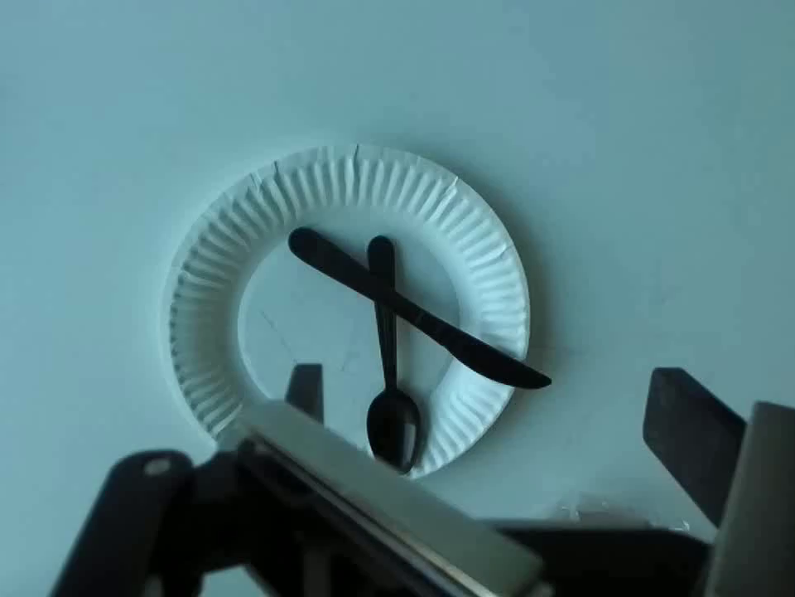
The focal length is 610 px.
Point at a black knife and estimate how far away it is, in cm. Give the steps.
Location: (320, 254)
Edge pixels: (289, 235), (534, 388)
Size in pixels = √((534 - 289)² + (388 - 235)²) = 289 px
Physical size ≈ 18.1 cm
Distance from the camera = focal length · physical size / size in pixels = 610 · 18.1 / 289 = 38.2 cm
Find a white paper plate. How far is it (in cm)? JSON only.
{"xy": [261, 316], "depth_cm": 37.3}
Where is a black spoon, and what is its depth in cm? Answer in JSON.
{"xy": [393, 417], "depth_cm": 39.5}
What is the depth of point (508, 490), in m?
0.44
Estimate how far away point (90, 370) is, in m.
0.38
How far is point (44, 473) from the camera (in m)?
0.40
